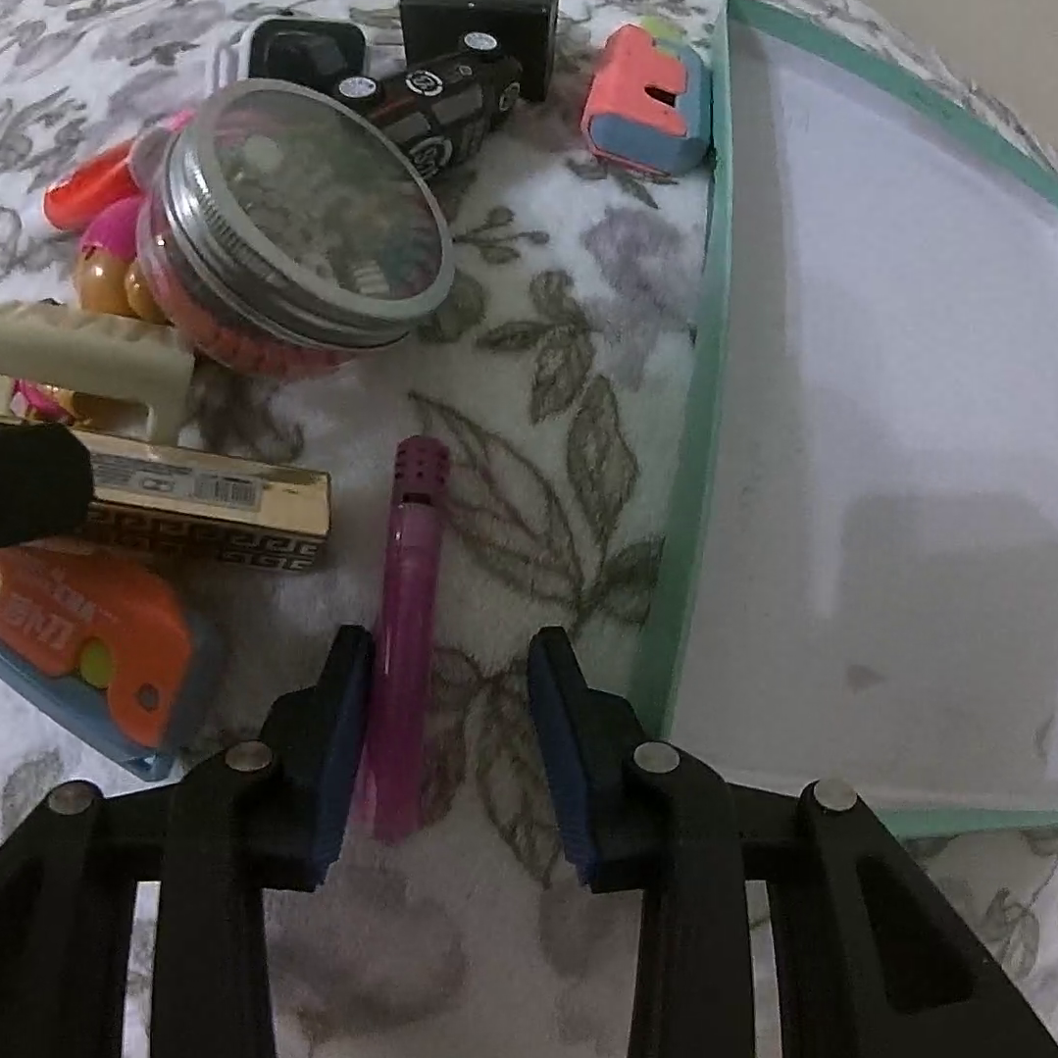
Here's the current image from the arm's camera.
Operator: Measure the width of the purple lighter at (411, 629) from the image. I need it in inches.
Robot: 0.5 inches.
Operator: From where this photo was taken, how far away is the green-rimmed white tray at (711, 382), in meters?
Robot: 0.123 meters.
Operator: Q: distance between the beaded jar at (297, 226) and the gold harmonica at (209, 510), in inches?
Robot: 2.3 inches.
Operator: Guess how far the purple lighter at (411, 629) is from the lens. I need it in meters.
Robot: 0.116 meters.
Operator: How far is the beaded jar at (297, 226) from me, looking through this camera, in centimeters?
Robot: 11.0 centimeters.
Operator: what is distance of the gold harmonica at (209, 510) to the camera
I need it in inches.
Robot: 4.4 inches.
